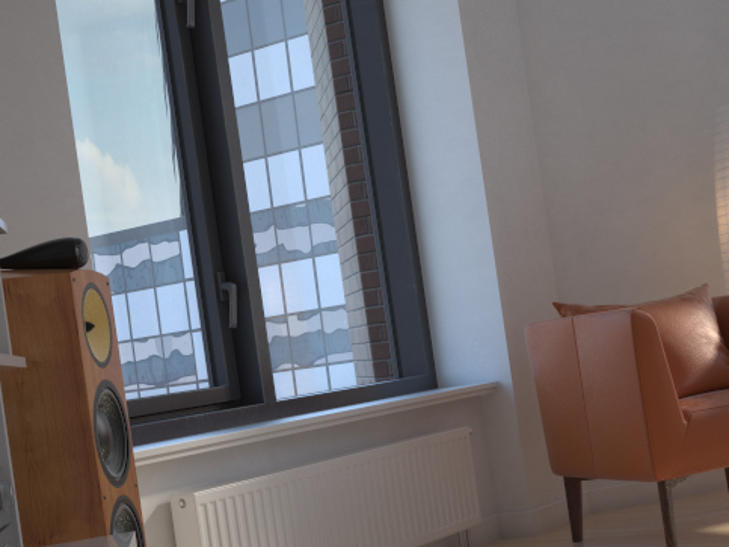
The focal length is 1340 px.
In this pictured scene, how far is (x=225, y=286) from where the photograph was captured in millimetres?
4450

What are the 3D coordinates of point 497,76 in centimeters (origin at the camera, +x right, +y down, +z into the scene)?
(52, -78, 529)

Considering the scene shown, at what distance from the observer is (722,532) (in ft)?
14.5

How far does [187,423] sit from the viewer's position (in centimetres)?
417

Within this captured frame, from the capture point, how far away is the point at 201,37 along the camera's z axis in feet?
14.9

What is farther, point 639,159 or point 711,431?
point 639,159

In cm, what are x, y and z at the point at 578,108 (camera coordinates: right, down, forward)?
(88, -68, 550)

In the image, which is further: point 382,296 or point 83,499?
point 382,296

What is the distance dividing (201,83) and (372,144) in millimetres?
961

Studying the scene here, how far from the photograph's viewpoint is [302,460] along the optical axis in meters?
4.26

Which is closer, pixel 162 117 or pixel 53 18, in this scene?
pixel 53 18

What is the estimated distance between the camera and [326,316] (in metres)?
4.97

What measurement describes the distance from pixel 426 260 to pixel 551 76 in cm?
95

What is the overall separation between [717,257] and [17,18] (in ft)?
10.4

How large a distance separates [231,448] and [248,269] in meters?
0.70

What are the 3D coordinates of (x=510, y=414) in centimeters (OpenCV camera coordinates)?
(56, 54, 505)

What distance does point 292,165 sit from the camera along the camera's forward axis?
16.2 feet

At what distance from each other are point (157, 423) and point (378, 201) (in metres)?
1.60

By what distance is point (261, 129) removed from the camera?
484 centimetres

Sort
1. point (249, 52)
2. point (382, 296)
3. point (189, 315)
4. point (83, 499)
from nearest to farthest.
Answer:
point (83, 499), point (189, 315), point (249, 52), point (382, 296)

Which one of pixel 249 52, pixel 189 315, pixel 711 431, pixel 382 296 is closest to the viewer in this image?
pixel 711 431

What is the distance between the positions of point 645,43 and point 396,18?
3.53ft

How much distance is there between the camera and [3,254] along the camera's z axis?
3.31 meters
